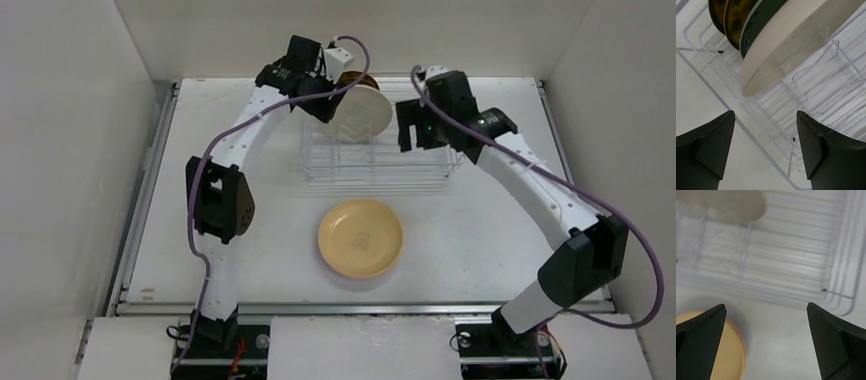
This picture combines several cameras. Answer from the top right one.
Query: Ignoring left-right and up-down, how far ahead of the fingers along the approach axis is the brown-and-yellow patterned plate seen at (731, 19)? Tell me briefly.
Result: Looks like 11.3 centimetres.
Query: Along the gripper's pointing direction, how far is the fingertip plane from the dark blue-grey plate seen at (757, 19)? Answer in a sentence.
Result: It's 9.1 centimetres.
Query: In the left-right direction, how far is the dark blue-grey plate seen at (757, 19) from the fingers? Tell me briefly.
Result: 0.6 centimetres to the left, approximately.
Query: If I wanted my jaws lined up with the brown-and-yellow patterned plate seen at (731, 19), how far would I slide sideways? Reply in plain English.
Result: Roughly 4.0 centimetres to the left for the brown-and-yellow patterned plate seen at (731, 19).
